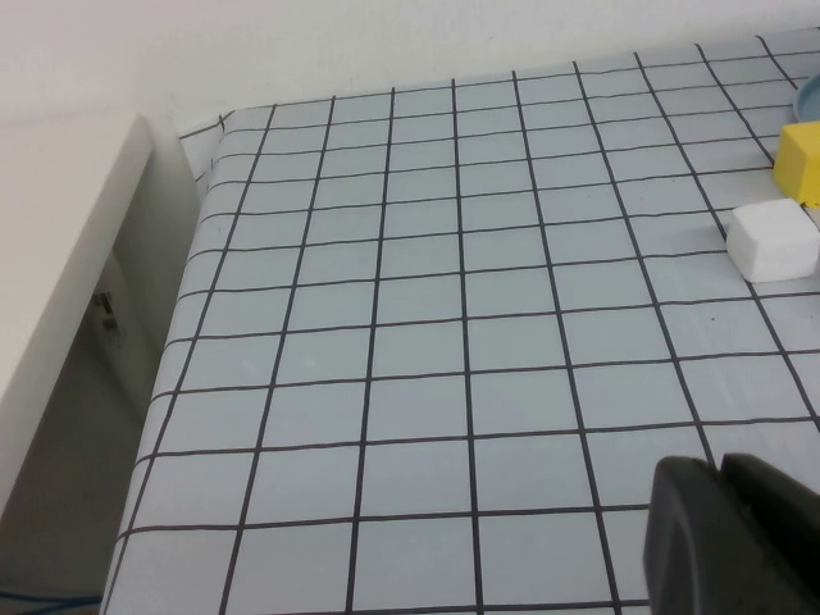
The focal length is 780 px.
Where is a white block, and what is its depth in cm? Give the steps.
Location: (773, 242)
Edges: (767, 201), (779, 280)
Size in the image = sqrt((779 - 767)**2 + (280 - 201)**2) = 80 px
True size ~ 4.4 cm
Distance = focal length * true size / size in the image = 780 * 4.4 / 80 = 42.9 cm
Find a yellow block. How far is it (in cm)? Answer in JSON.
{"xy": [798, 153], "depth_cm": 43.7}
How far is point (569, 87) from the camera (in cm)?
57.7
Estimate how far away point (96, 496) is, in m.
0.60
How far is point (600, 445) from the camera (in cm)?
33.3
